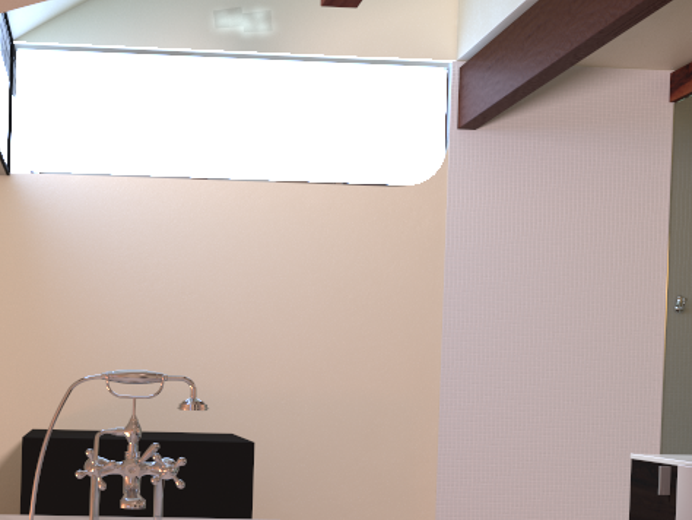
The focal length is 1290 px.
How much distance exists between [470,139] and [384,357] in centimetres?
110

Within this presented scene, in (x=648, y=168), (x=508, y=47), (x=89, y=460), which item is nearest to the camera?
(x=89, y=460)

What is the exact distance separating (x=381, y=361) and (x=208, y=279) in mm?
894

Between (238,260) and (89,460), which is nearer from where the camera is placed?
(89,460)

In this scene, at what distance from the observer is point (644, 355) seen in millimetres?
6310

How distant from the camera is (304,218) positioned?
608 centimetres

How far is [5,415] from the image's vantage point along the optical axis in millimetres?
5716

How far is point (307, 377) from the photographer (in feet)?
19.7

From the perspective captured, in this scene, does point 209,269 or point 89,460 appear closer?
point 89,460

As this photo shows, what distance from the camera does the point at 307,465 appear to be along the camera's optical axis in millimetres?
5966

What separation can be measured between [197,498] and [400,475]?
1.52 m

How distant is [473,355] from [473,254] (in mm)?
470

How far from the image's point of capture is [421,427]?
608 centimetres

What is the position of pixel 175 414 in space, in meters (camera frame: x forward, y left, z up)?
(5.87, 0.78, -0.70)

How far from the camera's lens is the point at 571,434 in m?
6.21

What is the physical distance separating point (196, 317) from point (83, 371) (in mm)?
573

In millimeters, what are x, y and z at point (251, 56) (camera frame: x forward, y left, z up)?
(6143, 443, 940)

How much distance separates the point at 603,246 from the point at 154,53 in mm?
2291

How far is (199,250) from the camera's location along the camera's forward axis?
19.6 ft

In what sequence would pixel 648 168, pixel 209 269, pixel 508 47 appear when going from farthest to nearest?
1. pixel 648 168
2. pixel 209 269
3. pixel 508 47

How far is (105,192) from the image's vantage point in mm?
5914

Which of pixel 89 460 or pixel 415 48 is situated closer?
pixel 89 460

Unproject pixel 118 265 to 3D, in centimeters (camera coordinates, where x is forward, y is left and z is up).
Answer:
(589, 104, -2)
